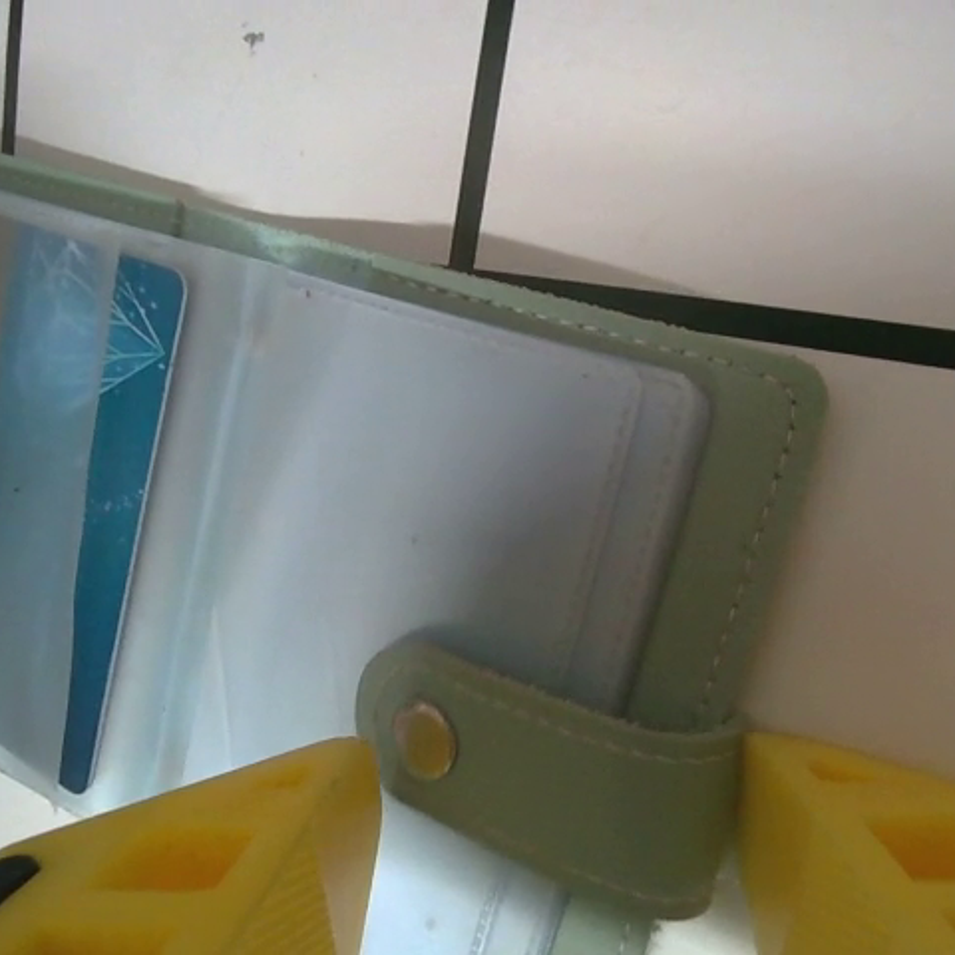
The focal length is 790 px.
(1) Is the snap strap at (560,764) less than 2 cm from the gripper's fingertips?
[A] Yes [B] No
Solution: A
